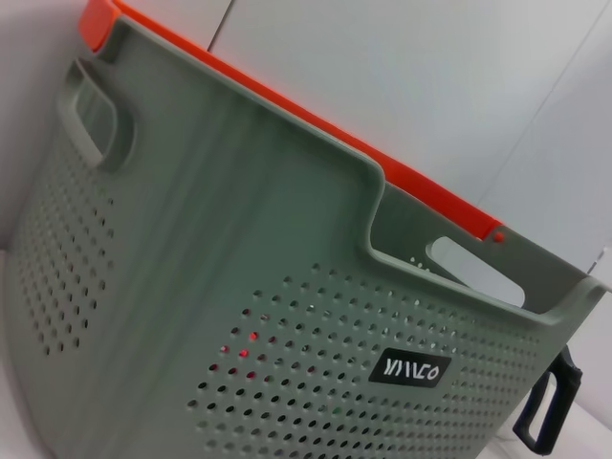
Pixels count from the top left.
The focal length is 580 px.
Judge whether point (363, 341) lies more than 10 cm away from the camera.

Yes.

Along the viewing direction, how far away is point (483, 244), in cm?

52.6 cm.

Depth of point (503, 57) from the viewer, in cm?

61.3 cm.

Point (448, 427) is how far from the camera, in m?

0.380 m.

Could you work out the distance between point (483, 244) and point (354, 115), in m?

0.168 m.

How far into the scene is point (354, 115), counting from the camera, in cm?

55.0 cm.

